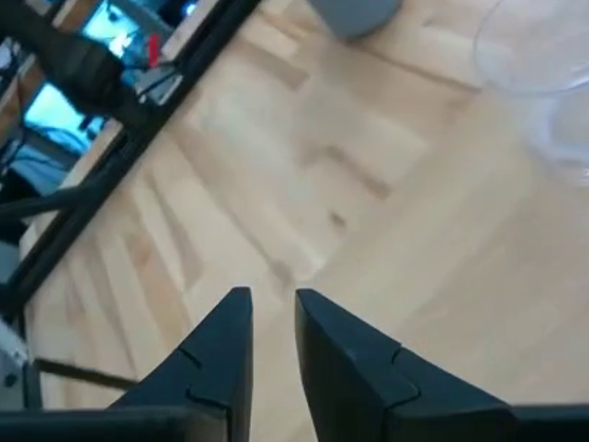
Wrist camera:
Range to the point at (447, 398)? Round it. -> 0.06 meters
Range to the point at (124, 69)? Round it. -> 0.63 meters
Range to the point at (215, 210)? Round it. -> 0.51 meters
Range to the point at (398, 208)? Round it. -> 0.32 meters
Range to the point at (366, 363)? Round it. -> 0.07 meters
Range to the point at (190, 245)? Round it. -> 0.51 meters
